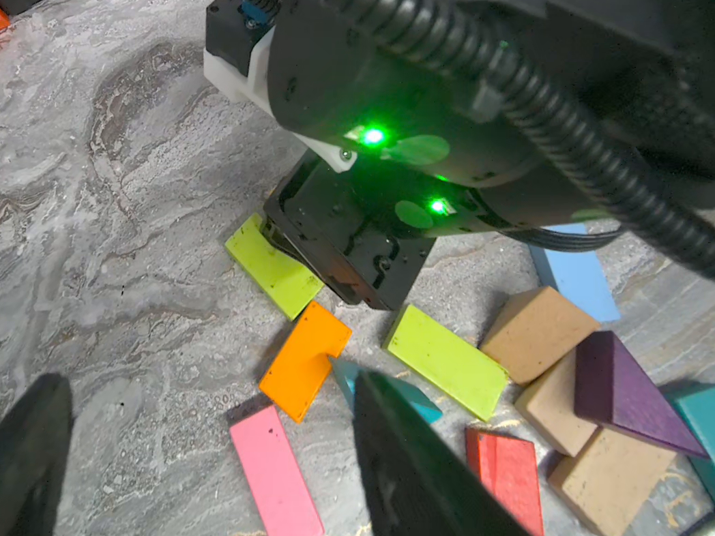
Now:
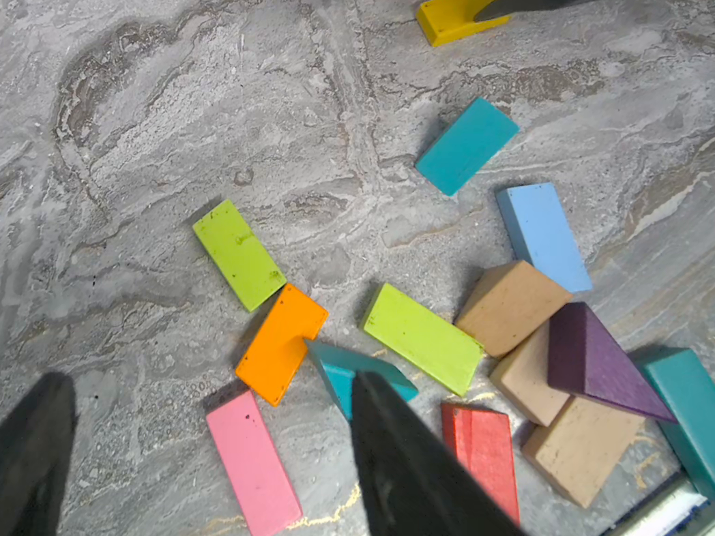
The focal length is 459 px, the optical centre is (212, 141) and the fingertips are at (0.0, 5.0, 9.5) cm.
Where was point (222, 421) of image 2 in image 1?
[245, 434]
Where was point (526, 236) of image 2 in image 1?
[551, 263]
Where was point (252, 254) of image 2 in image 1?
[283, 269]
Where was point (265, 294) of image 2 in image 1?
[298, 310]
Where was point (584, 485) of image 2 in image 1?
[612, 519]
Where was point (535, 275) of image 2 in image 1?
[562, 302]
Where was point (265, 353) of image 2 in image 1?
[289, 369]
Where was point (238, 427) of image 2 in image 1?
[261, 441]
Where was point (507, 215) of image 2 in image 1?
[532, 242]
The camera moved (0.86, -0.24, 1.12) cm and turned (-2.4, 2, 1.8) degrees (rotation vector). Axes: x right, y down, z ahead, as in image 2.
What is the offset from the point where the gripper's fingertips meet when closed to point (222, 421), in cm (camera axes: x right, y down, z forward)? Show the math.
Match in image 1: (245, 434)
Lens distortion: small
Corrected for the turn = (245, 434) rotated by (2.4, -2, -1.8) degrees = (237, 406)
Disparity in x = 237 - 222 = 15 px
Pixels from centre = 237 - 212 = 25 px
Depth = (focal length · move right - pixels from centre · move ahead) / disparity = (459 · 0.86 - 25 · 1.12) / 15 = (394.74 - 28) / 15 = 366.74 / 15 = 24.4 cm
Right of the camera ≈ 0.5 cm
Down from the camera ≈ 14.0 cm
Offset = (right, down, depth) - fingertips = (0.5, 14.0, 24.4) - (0.0, 5.0, 9.5) = (0.5, 9.0, 14.9) cm
If I closed now, would that point be between the fingertips? no
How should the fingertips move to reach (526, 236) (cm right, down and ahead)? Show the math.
Match in image 1: (551, 263)
Lens distortion: small
Corrected for the turn = (551, 263) rotated by (2.4, -2, -1.8) degrees = (527, 230)
Disparity in y = 230 - 236 = -6 px, too small to triangulate
Depth by eye ≈ 27.4 cm
Right of the camera ≈ 18.8 cm
Down from the camera ≈ 5.4 cm
Offset = (right, down, depth) - fingertips = (18.8, 5.4, 27.4) - (0.0, 5.0, 9.5) = (18.8, 0.4, 17.9) cm
If I closed now, would that point be between the fingertips? no
